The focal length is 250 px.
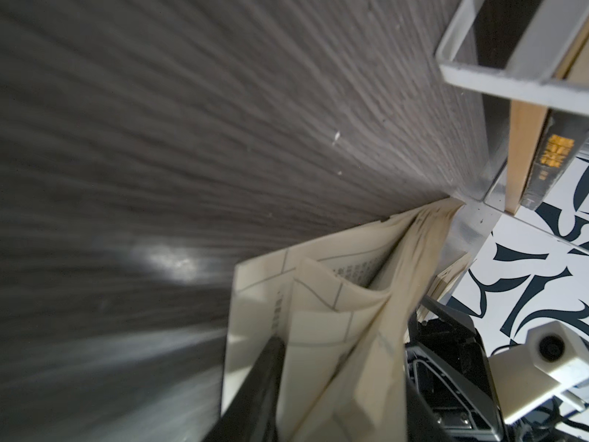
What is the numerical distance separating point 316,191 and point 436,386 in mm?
223

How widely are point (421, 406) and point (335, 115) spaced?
0.075 meters

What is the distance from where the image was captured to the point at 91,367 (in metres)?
0.061

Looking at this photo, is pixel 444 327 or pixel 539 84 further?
pixel 444 327

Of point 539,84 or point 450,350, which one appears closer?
point 539,84

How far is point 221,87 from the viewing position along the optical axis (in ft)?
0.156

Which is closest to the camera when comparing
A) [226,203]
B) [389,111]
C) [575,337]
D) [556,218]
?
[226,203]

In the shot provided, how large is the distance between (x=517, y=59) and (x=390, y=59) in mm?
39

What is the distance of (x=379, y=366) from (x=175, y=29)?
9.0 centimetres

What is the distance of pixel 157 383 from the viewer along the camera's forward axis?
76 millimetres

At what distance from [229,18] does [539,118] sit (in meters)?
0.110

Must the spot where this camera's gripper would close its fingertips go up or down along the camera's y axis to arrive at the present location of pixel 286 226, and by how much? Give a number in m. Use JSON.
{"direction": "up", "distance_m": 0.046}

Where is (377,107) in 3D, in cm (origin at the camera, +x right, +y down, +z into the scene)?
(2.7, -3.5, 7.7)

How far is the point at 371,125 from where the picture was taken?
0.080 metres

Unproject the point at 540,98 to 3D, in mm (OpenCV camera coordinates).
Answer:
(75, -35, 65)

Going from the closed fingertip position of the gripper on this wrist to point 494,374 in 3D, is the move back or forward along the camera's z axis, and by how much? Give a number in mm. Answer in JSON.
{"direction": "forward", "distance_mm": 114}

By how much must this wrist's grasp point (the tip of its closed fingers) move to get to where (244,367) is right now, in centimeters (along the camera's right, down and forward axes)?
(-2.9, 0.3, 0.0)

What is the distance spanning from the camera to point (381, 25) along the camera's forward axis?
0.062 metres

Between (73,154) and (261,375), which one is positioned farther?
(261,375)

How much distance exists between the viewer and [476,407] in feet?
0.569

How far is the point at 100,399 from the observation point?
67 millimetres

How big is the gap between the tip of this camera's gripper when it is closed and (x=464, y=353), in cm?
21.1

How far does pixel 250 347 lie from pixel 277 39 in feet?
0.287

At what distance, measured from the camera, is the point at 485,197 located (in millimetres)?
288

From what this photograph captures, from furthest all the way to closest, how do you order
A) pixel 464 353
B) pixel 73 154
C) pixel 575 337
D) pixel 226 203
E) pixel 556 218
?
pixel 556 218, pixel 464 353, pixel 575 337, pixel 226 203, pixel 73 154

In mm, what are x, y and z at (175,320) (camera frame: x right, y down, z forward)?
(-30, 24, 69)

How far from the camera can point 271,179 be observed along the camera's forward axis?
6.5 centimetres
